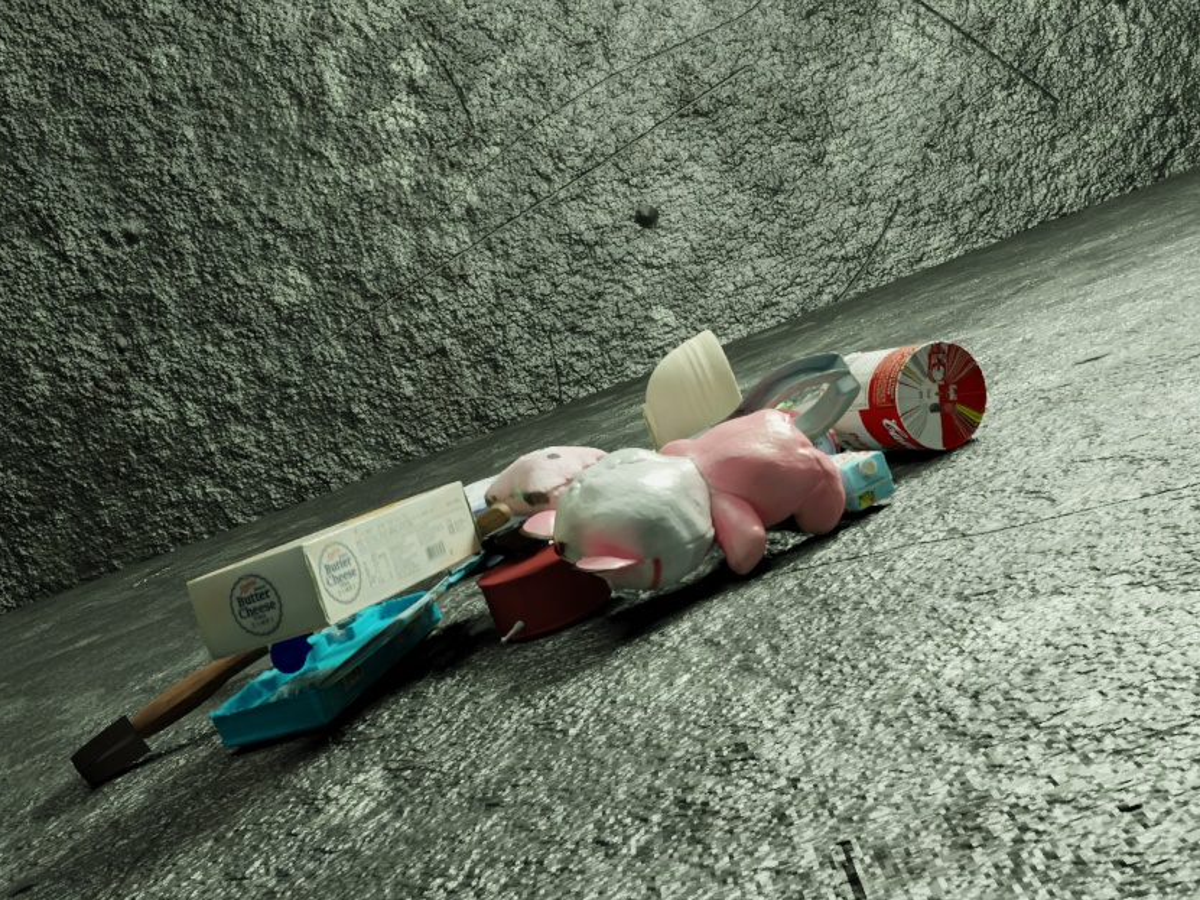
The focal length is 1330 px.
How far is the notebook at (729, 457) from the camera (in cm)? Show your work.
Endpoints: (584, 570), (821, 452)
True span ≈ 25.5 cm
Span in the image = √((821 − 584)² + (570 − 452)²) = 265 px
Distance = focal length × true span / span in the image = 1330 × 25.5 / 265 = 128.0 cm
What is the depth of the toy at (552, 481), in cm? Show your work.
Endpoints: (512, 514), (595, 447)
True span ≈ 8.5 cm
Span in the image = √((595 − 512)² + (514 − 447)²) = 107 px
Distance = focal length × true span / span in the image = 1330 × 8.5 / 107 = 105.7 cm
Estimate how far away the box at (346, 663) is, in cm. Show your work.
Endpoints: (226, 748), (483, 559)
True span ≈ 24.4 cm
Span in the image = √((483 − 226)² + (748 − 559)²) = 319 px
Distance = focal length × true span / span in the image = 1330 × 24.4 / 319 = 101.7 cm
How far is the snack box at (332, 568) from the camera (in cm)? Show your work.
Endpoints: (198, 626), (472, 523)
True span ≈ 20.6 cm
Span in the image = √((472 − 198)² + (626 − 523)²) = 293 px
Distance = focal length × true span / span in the image = 1330 × 20.6 / 293 = 93.5 cm
